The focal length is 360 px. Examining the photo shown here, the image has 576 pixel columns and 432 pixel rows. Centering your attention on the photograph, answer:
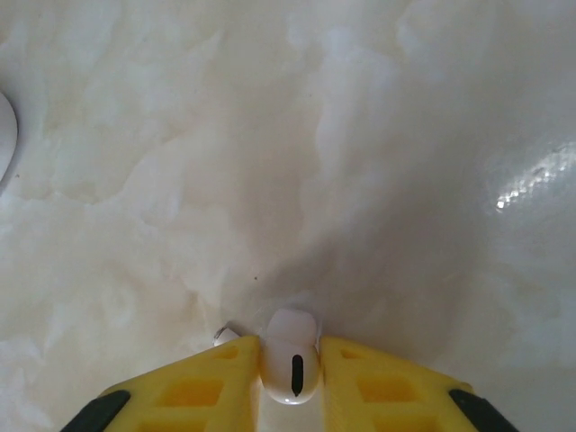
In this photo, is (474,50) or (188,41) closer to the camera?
(474,50)

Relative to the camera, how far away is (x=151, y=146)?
0.113 metres

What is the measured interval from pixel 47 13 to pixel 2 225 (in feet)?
0.271

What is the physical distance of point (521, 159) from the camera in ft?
0.255

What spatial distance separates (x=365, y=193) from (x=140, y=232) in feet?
0.241

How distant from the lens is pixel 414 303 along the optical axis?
0.087 meters

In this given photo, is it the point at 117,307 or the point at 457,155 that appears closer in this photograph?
the point at 457,155

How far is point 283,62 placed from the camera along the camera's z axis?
0.317 feet

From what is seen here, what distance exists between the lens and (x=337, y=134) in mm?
92

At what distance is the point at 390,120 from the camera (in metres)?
0.087

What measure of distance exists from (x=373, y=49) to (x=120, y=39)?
3.30 inches

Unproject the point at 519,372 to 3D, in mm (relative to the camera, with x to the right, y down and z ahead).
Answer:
(52, 34, 79)

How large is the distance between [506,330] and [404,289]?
24 mm

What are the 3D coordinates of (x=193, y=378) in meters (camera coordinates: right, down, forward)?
(-0.019, 0.032, 0.070)

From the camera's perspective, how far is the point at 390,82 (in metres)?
0.087

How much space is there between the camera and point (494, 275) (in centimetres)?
8.0

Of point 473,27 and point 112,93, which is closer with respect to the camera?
point 473,27
